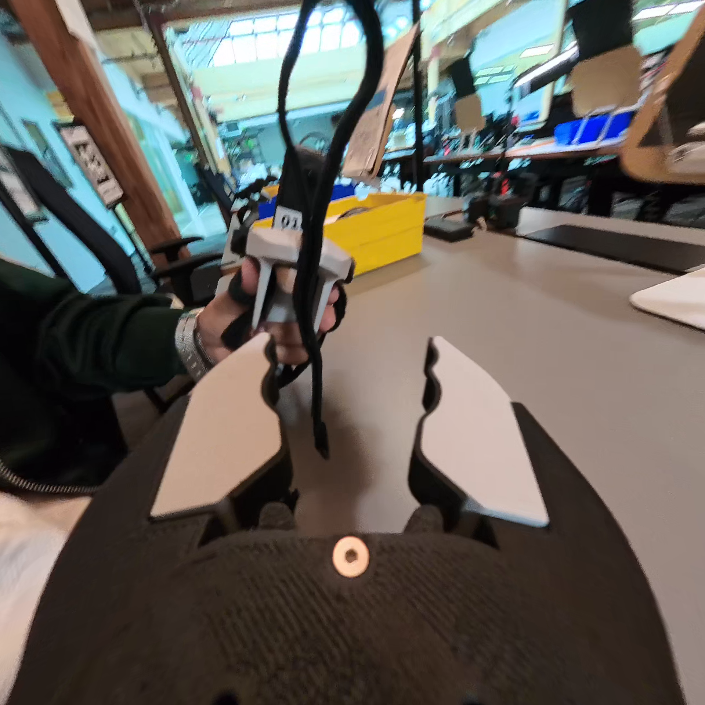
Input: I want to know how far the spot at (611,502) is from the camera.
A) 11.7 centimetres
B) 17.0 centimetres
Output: B)
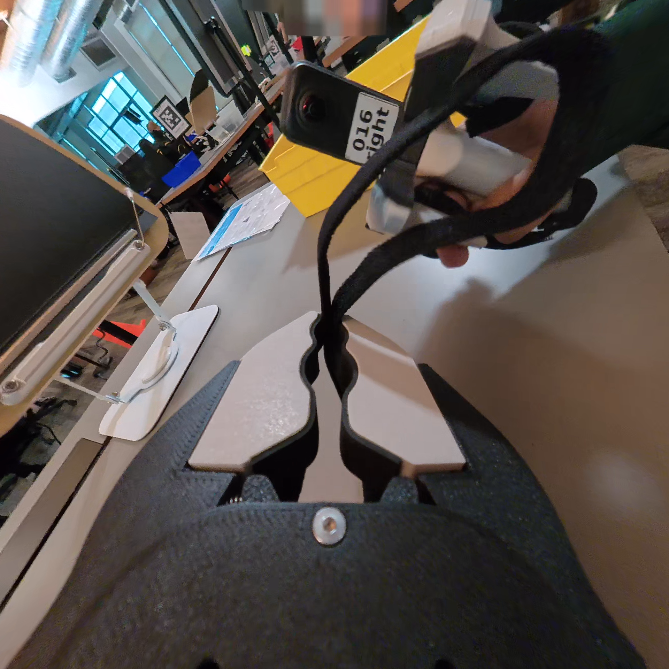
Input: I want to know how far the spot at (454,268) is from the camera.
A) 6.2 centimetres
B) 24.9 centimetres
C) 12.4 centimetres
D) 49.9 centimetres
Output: B)
